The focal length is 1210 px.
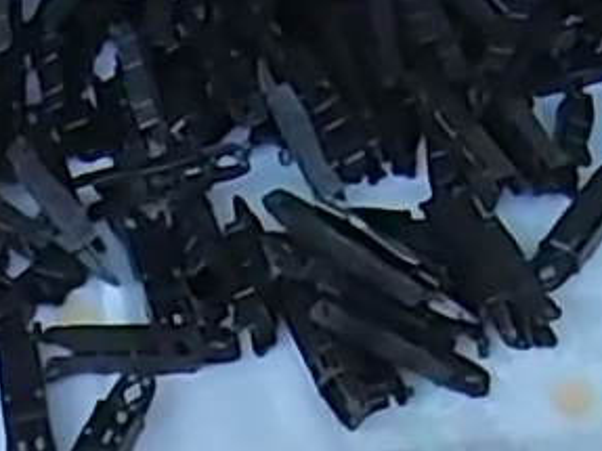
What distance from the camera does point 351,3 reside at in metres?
0.50

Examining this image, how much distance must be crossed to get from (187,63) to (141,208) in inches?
2.87

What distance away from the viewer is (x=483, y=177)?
0.45 meters

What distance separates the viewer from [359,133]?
45.9 centimetres

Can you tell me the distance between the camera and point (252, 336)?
418 millimetres

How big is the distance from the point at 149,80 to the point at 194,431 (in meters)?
0.15

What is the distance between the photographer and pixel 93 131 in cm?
47.3

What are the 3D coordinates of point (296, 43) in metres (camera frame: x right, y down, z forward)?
(-0.002, -0.075, 0.493)

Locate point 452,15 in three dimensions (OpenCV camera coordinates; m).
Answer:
(0.061, -0.086, 0.499)

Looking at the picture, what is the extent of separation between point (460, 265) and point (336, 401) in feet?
0.23

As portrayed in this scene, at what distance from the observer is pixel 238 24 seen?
49.7 cm

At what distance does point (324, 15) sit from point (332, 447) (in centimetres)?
18.9

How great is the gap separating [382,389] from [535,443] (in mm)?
51

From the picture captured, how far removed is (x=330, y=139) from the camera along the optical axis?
0.46 meters

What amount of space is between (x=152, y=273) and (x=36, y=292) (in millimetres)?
43

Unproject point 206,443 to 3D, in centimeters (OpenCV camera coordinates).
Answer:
(-3.0, 7.0, 38.8)

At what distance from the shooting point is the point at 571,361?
0.42 meters

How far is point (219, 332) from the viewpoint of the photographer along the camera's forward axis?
0.41 meters
